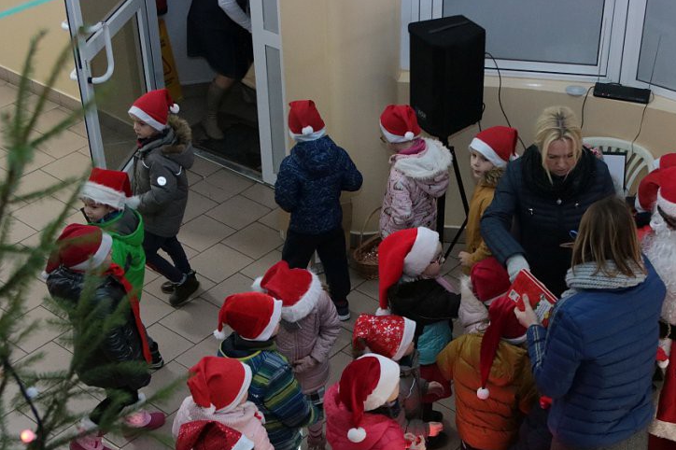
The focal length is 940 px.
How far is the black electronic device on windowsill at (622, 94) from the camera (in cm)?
540.6
